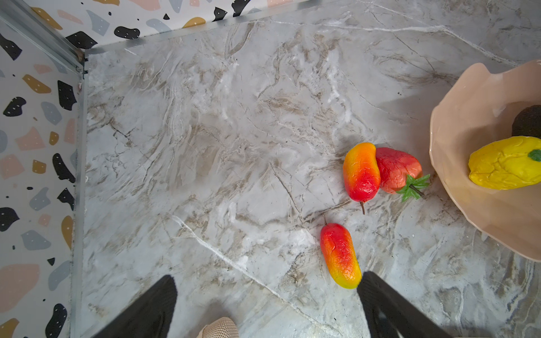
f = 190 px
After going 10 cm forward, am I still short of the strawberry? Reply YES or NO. YES
